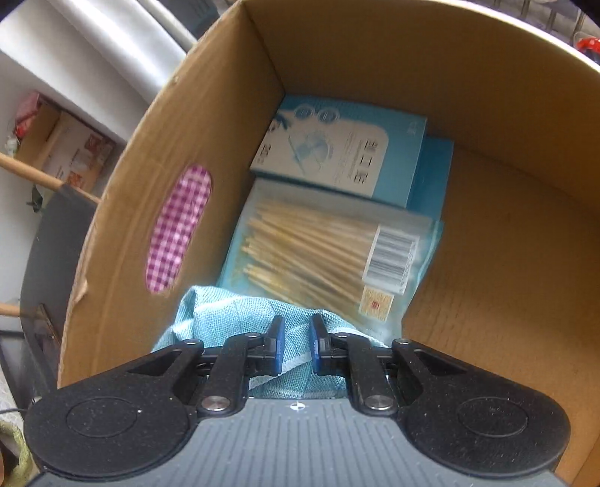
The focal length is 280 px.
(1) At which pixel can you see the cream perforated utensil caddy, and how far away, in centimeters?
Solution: Not in the image.
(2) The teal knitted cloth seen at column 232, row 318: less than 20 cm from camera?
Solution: Yes.
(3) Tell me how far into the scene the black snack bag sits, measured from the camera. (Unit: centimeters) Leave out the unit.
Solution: Not in the image.
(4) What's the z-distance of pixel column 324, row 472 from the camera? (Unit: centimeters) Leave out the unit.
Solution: 3.9
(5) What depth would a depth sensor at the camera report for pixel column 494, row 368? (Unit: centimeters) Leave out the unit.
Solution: 13.4
